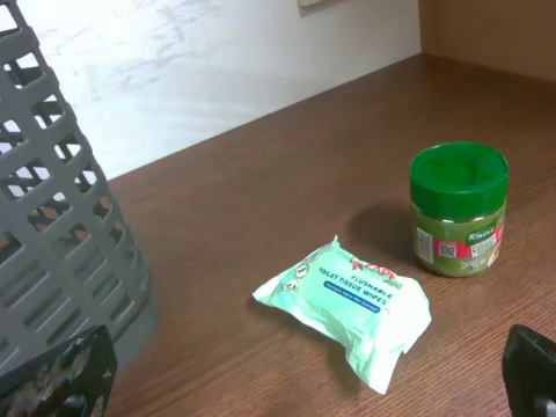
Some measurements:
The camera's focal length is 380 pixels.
(1) Is the green jar to the right of the fingers?
Solution: yes
(2) Would the fingertips stop short of being level with the basket at <49, 277> if the gripper moved 0.26 meters the way it points?
Solution: no
(3) The location of the green jar at <460, 168>: how do I move the basket at <49, 277> there, using the camera's left/right, up/down and forward/back? Use meters. A rough figure will do.
Solution: 0.27 meters to the right, 0.07 meters up and 0.03 meters forward
